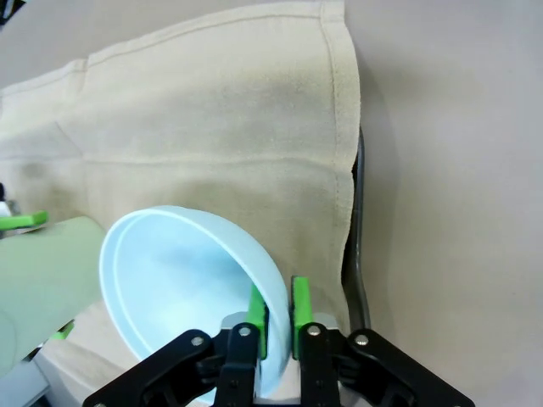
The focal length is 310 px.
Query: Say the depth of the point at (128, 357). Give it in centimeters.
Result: 25.1 cm, roughly.
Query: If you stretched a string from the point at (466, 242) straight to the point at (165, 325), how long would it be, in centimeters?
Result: The distance is about 18.3 cm.
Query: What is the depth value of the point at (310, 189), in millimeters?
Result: Estimated at 159 mm.
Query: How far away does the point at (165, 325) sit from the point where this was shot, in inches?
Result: The depth is 6.9 in.
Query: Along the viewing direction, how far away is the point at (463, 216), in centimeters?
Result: Approximately 13.9 cm.
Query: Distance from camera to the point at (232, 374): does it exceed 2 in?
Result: yes
